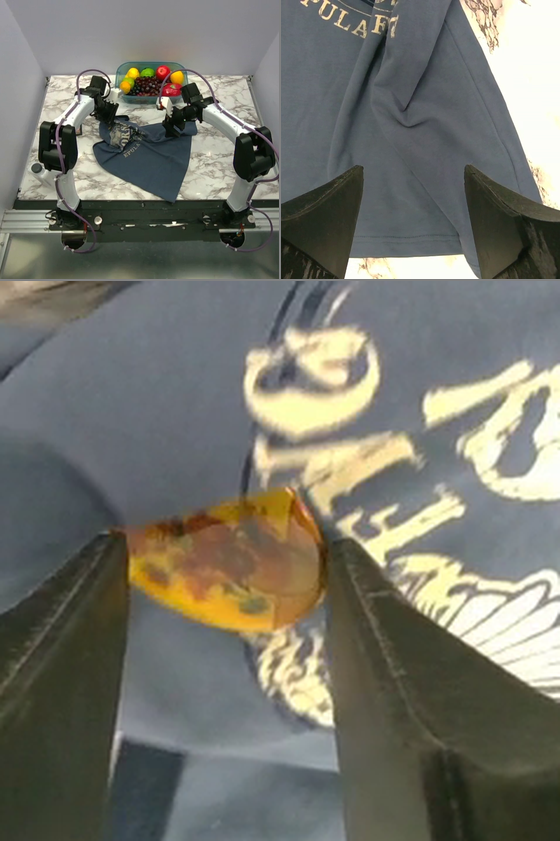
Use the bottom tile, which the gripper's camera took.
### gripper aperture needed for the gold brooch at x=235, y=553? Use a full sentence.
Edge to edge, the gold brooch at x=235, y=553 spans 2.8 cm.

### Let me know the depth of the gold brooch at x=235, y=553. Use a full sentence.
The gold brooch at x=235, y=553 is at a depth of 13.6 cm.

